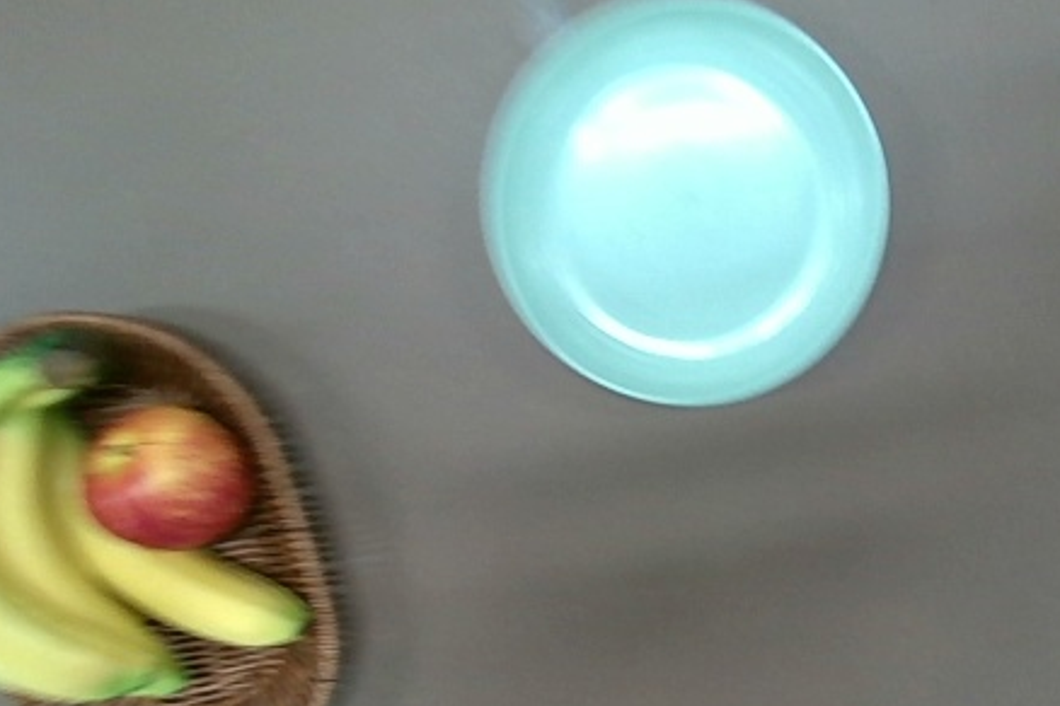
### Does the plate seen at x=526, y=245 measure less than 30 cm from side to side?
yes

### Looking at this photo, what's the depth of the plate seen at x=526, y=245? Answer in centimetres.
Roughly 47.9 cm from the viewpoint.

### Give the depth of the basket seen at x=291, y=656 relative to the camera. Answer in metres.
0.539 m or so.

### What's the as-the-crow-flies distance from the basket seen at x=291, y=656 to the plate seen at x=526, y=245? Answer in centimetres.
Roughly 27.2 cm in a straight line.

